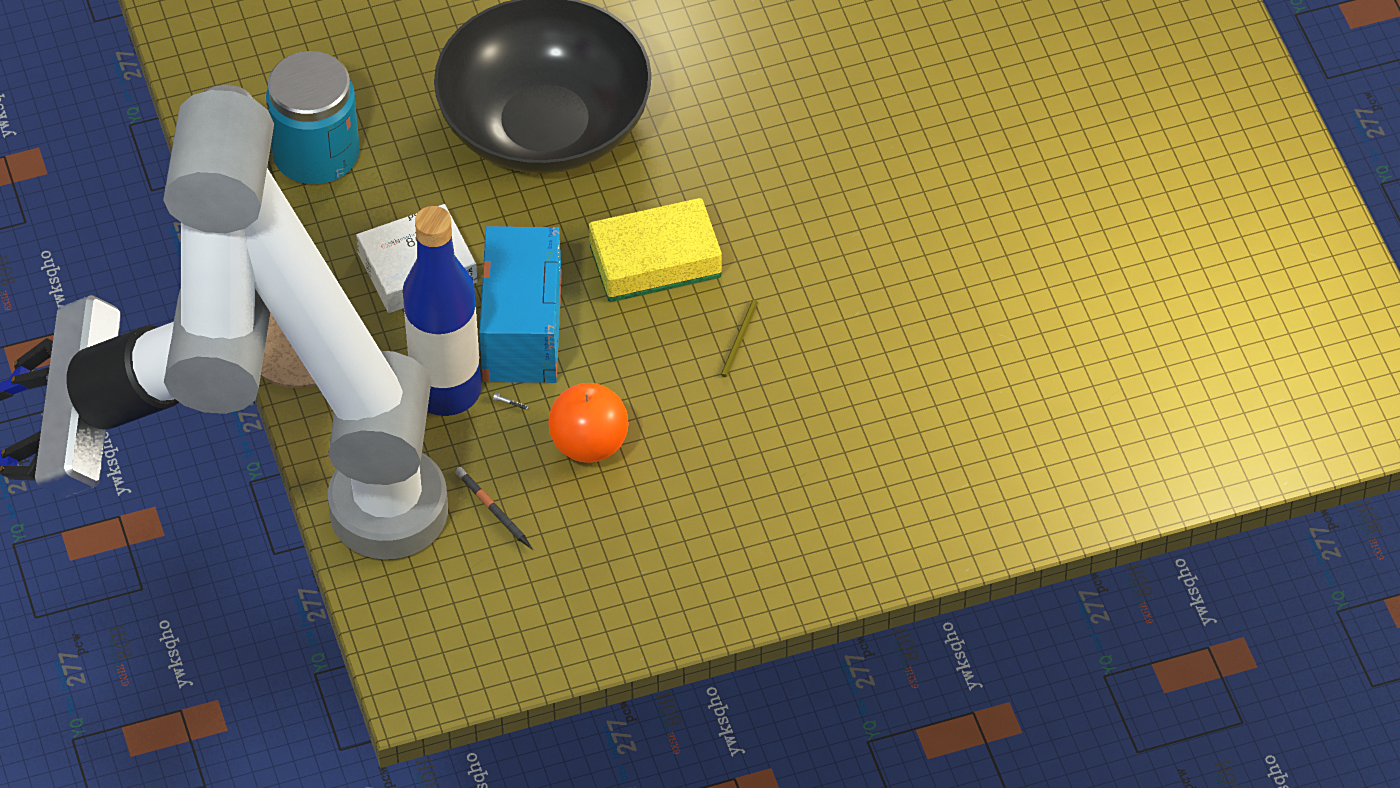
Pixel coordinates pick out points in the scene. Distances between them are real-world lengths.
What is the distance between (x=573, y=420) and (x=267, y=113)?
0.48 meters

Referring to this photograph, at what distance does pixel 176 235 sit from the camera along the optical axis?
5.92 meters

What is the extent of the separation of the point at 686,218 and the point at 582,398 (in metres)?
0.23

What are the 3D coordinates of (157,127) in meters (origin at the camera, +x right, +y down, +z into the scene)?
(-0.585, -0.287, 6.004)

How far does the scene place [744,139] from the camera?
4.94m

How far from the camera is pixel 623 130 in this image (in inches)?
191.67

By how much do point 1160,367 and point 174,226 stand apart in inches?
58.88

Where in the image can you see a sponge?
(655,250)

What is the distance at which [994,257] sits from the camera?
485.4 cm

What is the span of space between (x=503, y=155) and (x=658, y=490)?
351 millimetres

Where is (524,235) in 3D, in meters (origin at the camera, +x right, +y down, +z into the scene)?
(-0.151, -0.136, 4.784)

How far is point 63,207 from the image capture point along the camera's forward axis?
19.485 feet

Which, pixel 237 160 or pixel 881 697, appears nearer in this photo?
pixel 237 160

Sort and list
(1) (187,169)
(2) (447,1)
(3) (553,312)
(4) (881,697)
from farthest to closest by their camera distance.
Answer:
(4) (881,697) → (2) (447,1) → (3) (553,312) → (1) (187,169)

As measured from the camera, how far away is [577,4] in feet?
16.27

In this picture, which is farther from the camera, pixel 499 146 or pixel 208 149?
pixel 499 146

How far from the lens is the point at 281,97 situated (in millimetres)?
4839

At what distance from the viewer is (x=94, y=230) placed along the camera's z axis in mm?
5920
